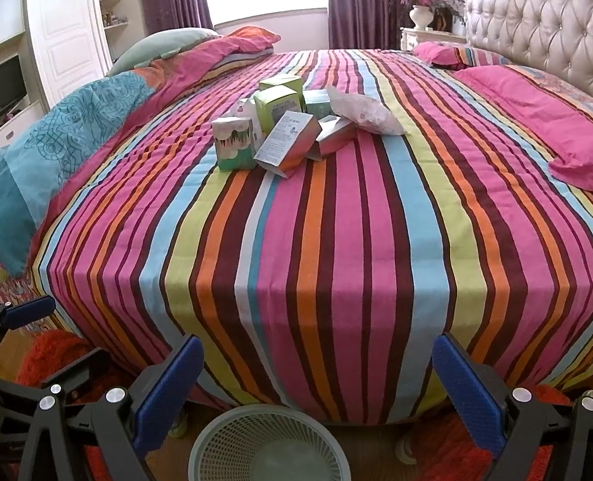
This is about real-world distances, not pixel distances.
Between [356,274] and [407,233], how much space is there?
0.064 meters

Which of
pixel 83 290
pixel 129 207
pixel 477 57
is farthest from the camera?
pixel 477 57

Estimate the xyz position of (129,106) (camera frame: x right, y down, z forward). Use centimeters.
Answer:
(-46.2, -37.1, 60.6)

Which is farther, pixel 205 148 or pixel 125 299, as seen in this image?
pixel 205 148

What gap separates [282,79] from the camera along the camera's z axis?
1.335 feet

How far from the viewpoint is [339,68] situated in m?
0.843

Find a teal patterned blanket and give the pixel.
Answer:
(54, 151)

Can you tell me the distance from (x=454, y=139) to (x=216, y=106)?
538 millimetres

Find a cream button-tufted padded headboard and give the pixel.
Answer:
(590, 37)

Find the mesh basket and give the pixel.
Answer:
[268,467]

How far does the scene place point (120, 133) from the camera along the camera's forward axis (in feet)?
1.942

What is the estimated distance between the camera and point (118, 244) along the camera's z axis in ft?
1.005

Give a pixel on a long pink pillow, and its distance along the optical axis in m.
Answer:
(544, 123), 0.380 m

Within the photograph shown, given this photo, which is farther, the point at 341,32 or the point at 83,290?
the point at 341,32

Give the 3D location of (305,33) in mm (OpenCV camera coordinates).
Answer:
(38, -2133, 2308)

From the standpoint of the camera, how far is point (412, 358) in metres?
0.241

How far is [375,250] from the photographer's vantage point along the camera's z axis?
0.786 ft

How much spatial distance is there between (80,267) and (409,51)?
1775 mm

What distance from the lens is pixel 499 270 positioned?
8.09 inches

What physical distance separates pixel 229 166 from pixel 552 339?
0.458 m

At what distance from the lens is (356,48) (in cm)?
229.1
